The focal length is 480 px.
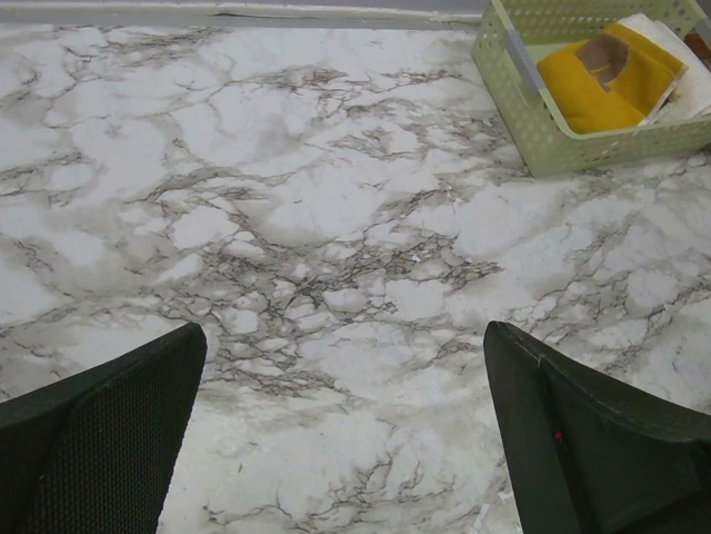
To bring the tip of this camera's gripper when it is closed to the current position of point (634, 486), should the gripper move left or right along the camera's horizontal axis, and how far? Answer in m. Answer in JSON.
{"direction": "right", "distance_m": 0.043}

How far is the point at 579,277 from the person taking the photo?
0.496 metres

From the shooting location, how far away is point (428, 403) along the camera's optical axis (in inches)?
16.38

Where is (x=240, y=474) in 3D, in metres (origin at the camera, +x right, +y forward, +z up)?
(-0.088, 0.368, -0.159)

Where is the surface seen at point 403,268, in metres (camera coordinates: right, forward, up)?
(0.047, 0.463, -0.002)

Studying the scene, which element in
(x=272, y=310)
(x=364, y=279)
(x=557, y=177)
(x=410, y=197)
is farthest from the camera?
(x=557, y=177)

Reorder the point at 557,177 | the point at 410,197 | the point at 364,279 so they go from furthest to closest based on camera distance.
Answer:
the point at 557,177 > the point at 410,197 > the point at 364,279

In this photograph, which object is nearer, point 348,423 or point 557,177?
point 348,423

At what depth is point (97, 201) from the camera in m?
0.434

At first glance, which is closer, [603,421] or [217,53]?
[603,421]

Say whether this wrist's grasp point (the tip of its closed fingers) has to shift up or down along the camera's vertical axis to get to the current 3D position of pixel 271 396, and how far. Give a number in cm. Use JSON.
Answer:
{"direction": "down", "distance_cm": 8.6}

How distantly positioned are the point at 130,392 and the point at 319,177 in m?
0.402

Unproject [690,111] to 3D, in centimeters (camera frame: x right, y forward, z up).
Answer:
(38.9, 54.7, 18.0)

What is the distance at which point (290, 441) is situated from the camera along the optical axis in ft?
1.262

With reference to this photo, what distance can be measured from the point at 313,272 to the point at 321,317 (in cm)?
4.4

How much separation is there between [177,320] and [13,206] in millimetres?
175

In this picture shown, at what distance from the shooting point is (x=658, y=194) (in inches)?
22.21

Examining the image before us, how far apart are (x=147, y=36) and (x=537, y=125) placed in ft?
1.393

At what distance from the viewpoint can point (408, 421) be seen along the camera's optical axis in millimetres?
407

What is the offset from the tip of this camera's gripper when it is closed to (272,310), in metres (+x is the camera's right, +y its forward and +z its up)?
(-0.069, 0.275, -0.018)

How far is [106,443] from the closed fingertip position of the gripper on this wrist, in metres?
0.073

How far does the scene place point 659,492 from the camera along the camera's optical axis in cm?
6.2

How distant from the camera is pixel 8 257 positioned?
15.81 inches

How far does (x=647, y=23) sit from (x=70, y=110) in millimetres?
676

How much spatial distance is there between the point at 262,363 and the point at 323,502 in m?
0.120

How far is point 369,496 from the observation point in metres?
0.378
